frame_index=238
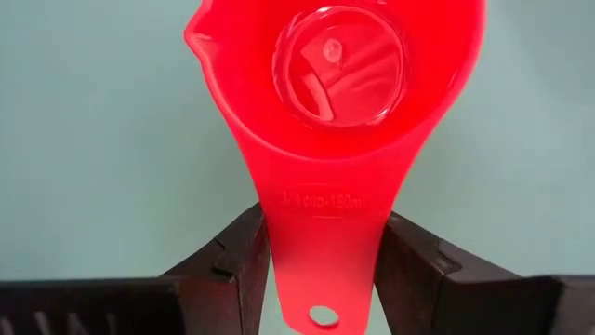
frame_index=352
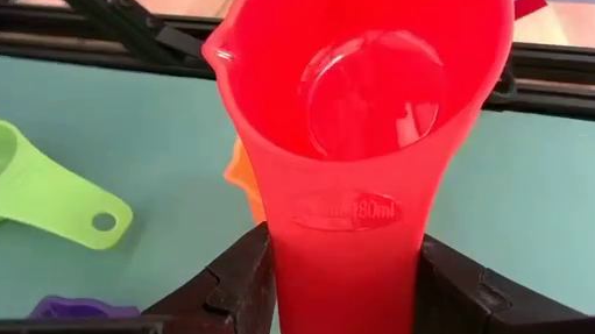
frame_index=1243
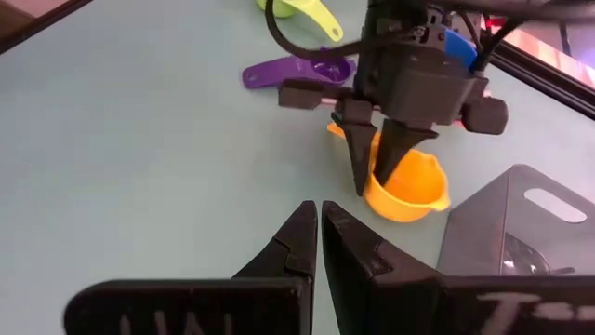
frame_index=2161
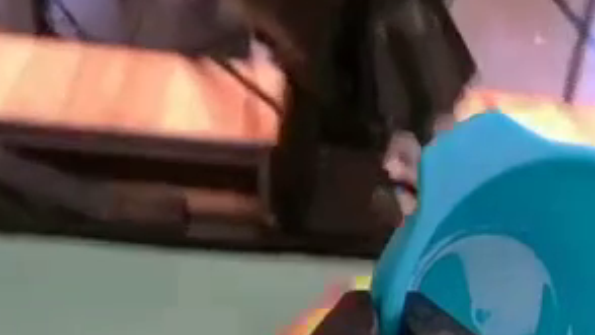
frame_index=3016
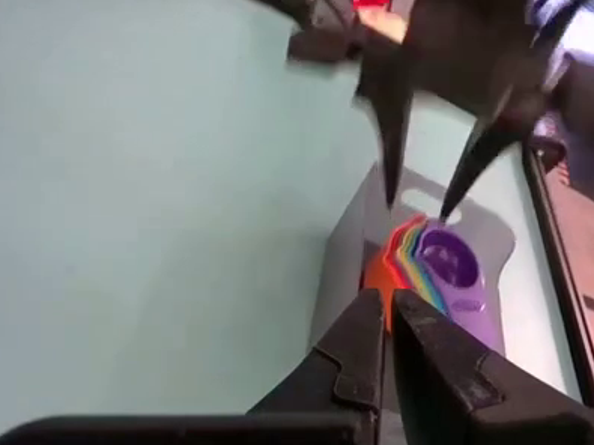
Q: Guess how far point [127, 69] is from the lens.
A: about 42.6 cm
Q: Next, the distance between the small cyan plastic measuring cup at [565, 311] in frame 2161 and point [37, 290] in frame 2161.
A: about 20.0 cm
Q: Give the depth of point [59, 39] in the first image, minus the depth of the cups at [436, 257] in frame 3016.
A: -14.3 cm
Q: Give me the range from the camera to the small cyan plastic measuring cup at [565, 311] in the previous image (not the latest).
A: about 12.7 cm
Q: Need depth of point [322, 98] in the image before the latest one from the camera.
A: about 24.4 cm
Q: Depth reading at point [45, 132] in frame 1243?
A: about 25.2 cm
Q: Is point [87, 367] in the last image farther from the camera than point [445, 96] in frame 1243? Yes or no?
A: yes
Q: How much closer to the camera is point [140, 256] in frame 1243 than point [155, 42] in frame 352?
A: 4.3 cm
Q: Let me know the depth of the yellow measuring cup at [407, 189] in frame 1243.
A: about 30.1 cm
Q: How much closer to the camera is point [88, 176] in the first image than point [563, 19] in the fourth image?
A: 251.9 cm
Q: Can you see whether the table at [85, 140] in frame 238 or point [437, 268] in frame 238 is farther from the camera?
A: the table at [85, 140] in frame 238
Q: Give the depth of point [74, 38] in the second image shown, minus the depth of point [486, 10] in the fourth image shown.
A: -232.8 cm
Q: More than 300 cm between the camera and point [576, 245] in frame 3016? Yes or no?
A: no
